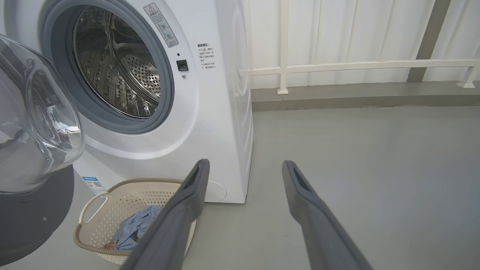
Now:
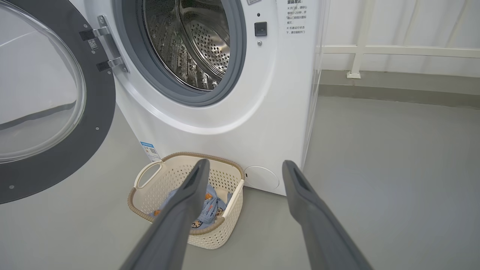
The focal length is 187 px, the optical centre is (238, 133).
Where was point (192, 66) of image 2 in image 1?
[132, 96]
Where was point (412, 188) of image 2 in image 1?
[334, 177]
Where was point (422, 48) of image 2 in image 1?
[330, 65]
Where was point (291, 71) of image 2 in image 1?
[212, 97]
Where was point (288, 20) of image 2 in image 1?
[201, 58]
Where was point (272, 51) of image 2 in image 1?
[195, 82]
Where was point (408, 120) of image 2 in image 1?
[328, 123]
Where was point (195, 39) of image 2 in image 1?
[132, 71]
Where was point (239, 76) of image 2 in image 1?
[172, 104]
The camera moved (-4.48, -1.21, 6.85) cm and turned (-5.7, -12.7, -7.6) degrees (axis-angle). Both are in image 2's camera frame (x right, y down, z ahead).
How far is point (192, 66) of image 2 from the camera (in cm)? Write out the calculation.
Match in image 1: (132, 96)
Lens distortion: small
Corrected for the turn = (132, 96) rotated by (5.7, 12.7, 7.6) degrees = (186, 70)
Shift in x = 186 - 192 = -6 px, too small to triangulate
Depth by eye: about 58.5 cm
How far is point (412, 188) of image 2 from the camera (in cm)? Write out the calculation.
Match in image 1: (334, 177)
Lens distortion: too large to triangulate
Depth by eye: about 52.2 cm
